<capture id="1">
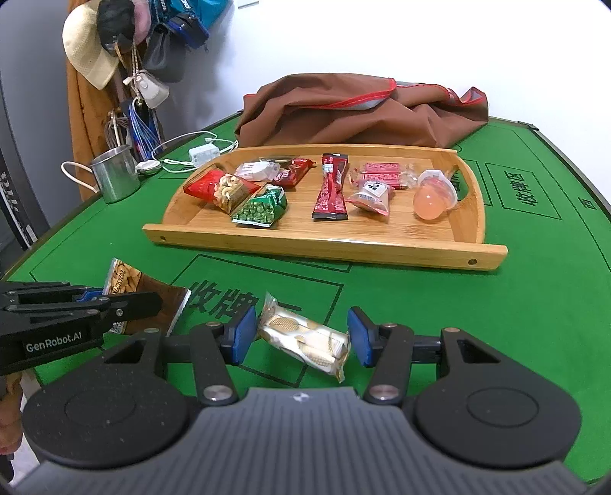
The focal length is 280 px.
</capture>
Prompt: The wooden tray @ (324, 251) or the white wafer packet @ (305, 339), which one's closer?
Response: The white wafer packet, I think.

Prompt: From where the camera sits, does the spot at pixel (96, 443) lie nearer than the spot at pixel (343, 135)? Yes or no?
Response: yes

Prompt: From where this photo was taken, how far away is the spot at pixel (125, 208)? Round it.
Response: It's 43 centimetres away.

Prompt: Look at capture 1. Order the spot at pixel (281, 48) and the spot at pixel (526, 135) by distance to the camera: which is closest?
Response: That's the spot at pixel (526, 135).

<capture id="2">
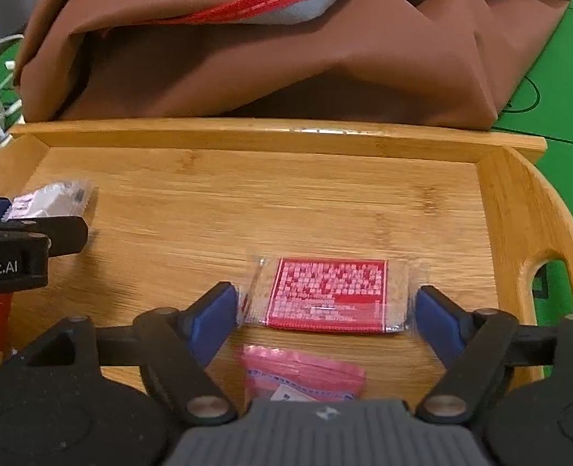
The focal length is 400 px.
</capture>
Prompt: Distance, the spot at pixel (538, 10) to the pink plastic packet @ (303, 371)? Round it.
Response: Around 40 centimetres, point to point.

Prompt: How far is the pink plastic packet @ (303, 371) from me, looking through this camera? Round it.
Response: Its depth is about 14 centimetres.

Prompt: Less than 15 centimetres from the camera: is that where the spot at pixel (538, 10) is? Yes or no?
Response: no

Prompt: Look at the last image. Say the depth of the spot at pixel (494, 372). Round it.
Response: The spot at pixel (494, 372) sits about 7 centimetres away.

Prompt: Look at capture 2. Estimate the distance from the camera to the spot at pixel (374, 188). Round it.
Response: 21 centimetres.

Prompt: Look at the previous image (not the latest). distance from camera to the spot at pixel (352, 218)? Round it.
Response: It's 29 centimetres away.

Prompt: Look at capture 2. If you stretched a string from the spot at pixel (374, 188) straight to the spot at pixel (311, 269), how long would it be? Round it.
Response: About 7 centimetres, straight-line.

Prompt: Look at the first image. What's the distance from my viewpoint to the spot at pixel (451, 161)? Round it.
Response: 33 centimetres, roughly.

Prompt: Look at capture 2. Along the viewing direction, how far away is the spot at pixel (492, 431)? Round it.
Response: Roughly 5 centimetres from the viewpoint.

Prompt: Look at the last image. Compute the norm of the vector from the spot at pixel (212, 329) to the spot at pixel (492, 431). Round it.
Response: Approximately 8 centimetres.

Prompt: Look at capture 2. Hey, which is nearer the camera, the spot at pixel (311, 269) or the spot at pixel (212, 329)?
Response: The spot at pixel (212, 329) is closer to the camera.

